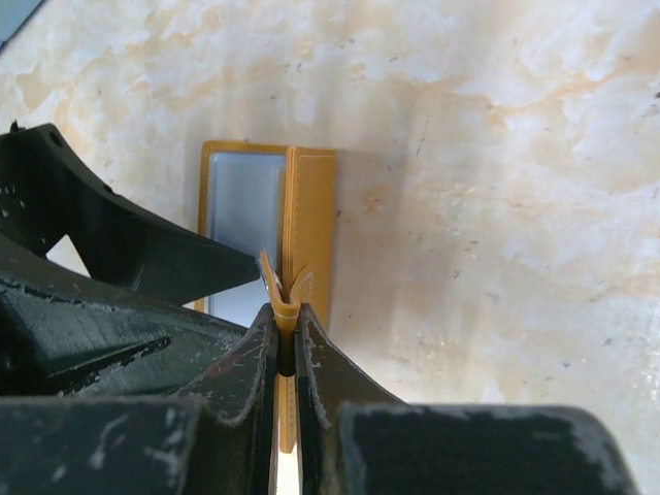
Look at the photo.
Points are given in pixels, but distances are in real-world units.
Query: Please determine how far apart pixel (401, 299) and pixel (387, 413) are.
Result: Around 178 millimeters.
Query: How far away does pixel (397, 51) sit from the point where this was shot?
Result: About 197 millimeters from the camera.
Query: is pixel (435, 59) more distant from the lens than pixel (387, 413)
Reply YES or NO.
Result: YES
